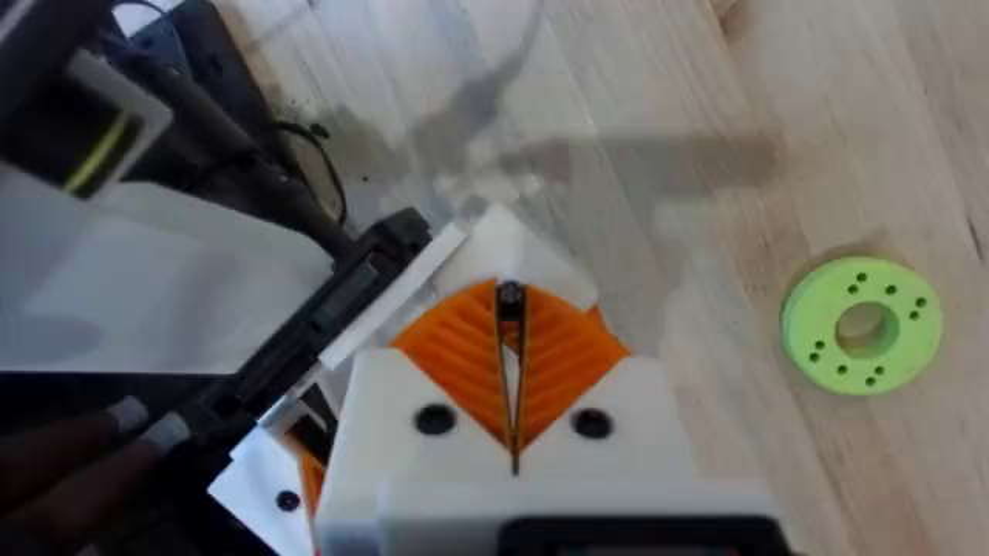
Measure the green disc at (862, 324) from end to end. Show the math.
True size ~ 9.0 cm
Edges: (862, 257), (862, 394)
Apparent size = 394 - 257 = 137 px
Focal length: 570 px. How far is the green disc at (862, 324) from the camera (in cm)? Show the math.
Distance from the camera = focal length * true size / apparent size = 570 * 9.0 / 137 = 37.4 cm
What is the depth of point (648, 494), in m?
0.09
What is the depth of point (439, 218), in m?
0.39
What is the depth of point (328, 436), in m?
0.25
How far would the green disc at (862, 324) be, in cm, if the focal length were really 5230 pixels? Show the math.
Distance from the camera = focal length * true size / apparent size = 5230 * 9.0 / 137 = 343.6 cm
